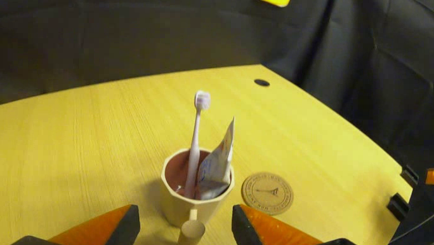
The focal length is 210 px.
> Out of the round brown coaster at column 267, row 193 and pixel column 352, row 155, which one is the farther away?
pixel column 352, row 155
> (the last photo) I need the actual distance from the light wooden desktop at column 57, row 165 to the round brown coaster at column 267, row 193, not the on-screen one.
approx. 0.340 m
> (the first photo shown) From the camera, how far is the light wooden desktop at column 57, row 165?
approx. 0.244 m
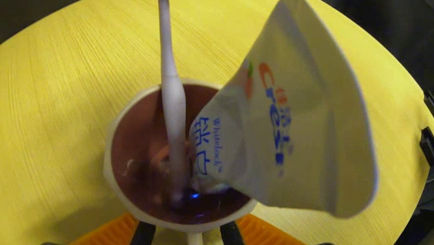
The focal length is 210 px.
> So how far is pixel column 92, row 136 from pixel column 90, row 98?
approx. 0.050 m
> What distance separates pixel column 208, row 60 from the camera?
approx. 0.231 m
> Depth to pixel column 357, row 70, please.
approx. 0.280 m
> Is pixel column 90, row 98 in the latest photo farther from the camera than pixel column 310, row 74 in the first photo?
no
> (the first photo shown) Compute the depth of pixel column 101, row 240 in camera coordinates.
approx. 0.078 m
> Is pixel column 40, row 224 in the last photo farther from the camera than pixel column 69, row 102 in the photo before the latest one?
no
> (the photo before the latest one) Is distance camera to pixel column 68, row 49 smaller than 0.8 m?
yes
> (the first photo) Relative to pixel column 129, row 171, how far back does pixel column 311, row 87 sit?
approx. 0.622 m
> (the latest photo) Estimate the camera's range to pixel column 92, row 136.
approx. 0.168 m
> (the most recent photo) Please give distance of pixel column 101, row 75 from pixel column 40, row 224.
approx. 0.201 m
